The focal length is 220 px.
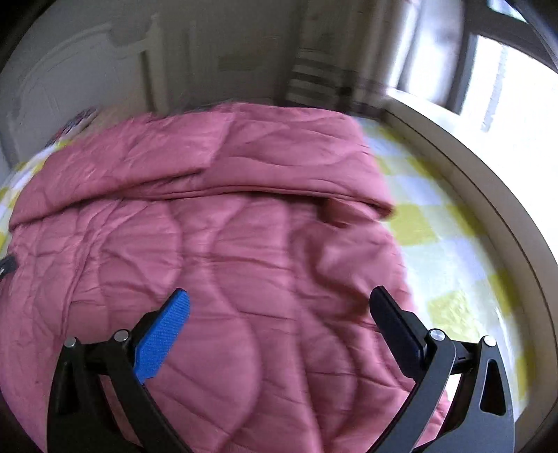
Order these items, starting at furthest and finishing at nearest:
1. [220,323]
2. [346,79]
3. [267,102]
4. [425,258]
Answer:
[267,102]
[346,79]
[425,258]
[220,323]

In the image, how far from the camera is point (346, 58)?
428 mm

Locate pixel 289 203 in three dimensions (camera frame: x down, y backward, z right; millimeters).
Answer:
(-18, -157, 7)

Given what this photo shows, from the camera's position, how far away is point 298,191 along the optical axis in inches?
6.11

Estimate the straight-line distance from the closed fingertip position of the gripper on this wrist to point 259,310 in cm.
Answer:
3.2

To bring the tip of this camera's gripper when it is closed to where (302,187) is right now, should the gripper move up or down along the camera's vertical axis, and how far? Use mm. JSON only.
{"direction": "up", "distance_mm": 67}

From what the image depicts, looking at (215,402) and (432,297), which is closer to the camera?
(215,402)

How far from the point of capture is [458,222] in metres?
0.19

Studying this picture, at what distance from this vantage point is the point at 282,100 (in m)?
0.91

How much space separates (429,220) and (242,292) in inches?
8.07

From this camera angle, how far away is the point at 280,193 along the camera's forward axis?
16.1cm

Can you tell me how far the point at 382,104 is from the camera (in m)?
0.37

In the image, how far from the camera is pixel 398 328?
2.86 inches

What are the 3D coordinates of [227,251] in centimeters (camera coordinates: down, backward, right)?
(1.3, -12.1, -3.0)

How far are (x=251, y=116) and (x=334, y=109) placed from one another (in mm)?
427

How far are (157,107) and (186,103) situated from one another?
0.15 m

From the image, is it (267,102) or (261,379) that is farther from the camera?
(267,102)

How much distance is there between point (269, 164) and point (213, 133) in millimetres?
84

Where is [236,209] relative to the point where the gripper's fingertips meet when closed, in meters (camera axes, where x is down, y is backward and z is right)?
(-0.050, -0.013, -0.031)

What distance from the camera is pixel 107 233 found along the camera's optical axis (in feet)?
0.41

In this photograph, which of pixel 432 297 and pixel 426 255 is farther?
pixel 426 255

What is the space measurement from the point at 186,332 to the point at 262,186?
111 mm

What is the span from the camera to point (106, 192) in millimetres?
161

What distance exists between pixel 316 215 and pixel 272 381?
11.1 centimetres

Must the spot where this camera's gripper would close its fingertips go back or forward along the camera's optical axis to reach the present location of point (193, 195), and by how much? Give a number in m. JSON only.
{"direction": "forward", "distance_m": 0.024}

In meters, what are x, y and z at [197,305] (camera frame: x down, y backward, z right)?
(0.039, -0.097, -0.042)

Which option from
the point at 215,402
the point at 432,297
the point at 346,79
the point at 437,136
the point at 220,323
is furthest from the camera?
the point at 346,79
